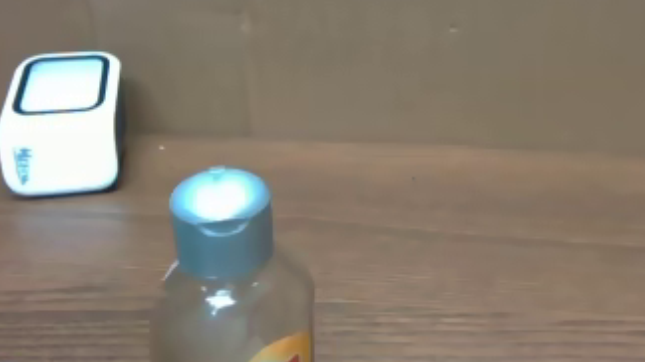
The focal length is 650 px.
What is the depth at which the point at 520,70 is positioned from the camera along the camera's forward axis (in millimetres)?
581

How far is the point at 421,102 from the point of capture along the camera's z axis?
61.1cm

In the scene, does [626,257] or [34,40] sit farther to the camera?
[34,40]

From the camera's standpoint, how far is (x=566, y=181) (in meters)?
0.552

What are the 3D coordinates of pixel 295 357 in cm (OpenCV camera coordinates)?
(-0.9, 6.0, 22.3)

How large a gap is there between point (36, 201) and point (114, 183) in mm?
61

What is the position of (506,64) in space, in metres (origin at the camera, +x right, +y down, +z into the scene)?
(0.170, -0.107, 0.581)

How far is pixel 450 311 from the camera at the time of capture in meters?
0.401

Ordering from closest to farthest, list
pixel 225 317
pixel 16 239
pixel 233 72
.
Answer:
pixel 225 317, pixel 16 239, pixel 233 72

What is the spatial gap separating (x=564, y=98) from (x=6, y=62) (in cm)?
54.8

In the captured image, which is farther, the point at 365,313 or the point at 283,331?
the point at 365,313

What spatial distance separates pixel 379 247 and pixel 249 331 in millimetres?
265

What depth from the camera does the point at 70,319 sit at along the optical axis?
40.6 cm

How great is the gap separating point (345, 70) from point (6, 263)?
0.324 metres

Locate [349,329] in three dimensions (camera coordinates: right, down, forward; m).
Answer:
(0.017, 0.089, 0.389)

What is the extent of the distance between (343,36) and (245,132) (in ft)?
0.465

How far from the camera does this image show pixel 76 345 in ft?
1.264

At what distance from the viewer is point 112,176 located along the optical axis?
0.544 m

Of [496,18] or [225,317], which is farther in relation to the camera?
[496,18]

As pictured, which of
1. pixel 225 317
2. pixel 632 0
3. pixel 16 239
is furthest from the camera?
pixel 632 0

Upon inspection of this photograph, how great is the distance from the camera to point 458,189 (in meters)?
0.541

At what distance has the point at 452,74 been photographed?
593 mm

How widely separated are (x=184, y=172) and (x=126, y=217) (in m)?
0.085
